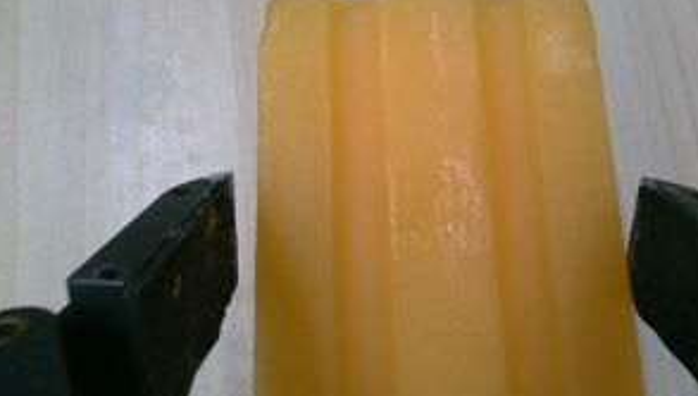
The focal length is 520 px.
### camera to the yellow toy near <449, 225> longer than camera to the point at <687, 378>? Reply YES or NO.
NO

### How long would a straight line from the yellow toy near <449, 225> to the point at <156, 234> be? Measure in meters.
Roughly 0.052 m

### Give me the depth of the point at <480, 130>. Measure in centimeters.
Roughly 10.1 cm

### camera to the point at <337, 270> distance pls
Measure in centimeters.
Roughly 9.9 cm

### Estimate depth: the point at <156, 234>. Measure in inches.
Roughly 3.0 in

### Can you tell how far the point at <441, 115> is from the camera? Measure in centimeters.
Roughly 10.2 cm

